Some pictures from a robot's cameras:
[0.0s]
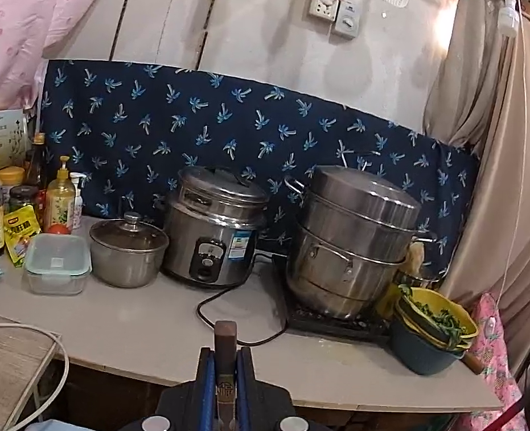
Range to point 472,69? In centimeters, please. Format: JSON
{"value_cm": 99.0}
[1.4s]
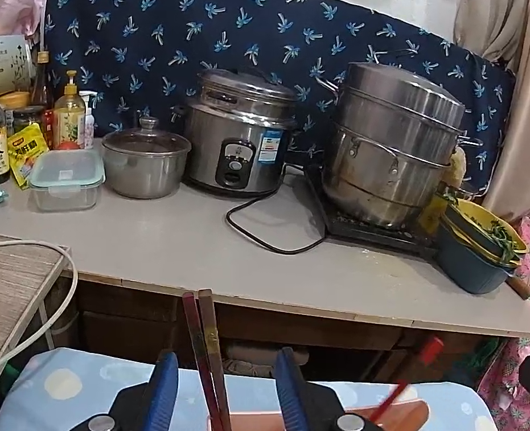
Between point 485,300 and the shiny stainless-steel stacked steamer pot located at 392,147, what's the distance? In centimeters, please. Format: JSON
{"value_cm": 41.3}
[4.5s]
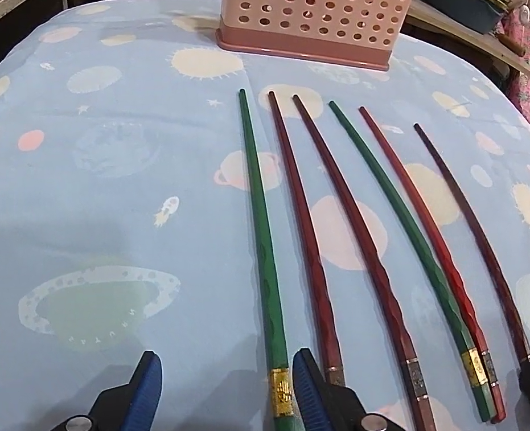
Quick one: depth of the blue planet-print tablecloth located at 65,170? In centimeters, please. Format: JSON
{"value_cm": 18.0}
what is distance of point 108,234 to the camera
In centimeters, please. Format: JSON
{"value_cm": 15.9}
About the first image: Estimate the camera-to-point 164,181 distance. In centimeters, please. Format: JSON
{"value_cm": 104.6}
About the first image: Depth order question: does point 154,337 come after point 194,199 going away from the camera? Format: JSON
{"value": false}
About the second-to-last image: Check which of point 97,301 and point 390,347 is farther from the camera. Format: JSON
{"value": "point 390,347"}
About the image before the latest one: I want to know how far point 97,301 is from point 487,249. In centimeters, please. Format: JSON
{"value_cm": 80.8}
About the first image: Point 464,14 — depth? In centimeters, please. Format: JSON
{"value_cm": 96.9}
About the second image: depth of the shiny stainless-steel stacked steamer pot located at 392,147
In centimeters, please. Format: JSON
{"value_cm": 64.1}
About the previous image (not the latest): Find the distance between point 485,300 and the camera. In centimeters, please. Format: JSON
{"value_cm": 67.8}
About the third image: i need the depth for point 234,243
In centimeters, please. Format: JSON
{"value_cm": 16.9}
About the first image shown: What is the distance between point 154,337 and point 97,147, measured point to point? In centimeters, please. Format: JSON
{"value_cm": 67.3}
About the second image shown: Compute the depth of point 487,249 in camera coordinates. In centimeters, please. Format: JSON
{"value_cm": 62.2}
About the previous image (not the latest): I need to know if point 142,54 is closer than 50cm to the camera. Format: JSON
{"value": false}
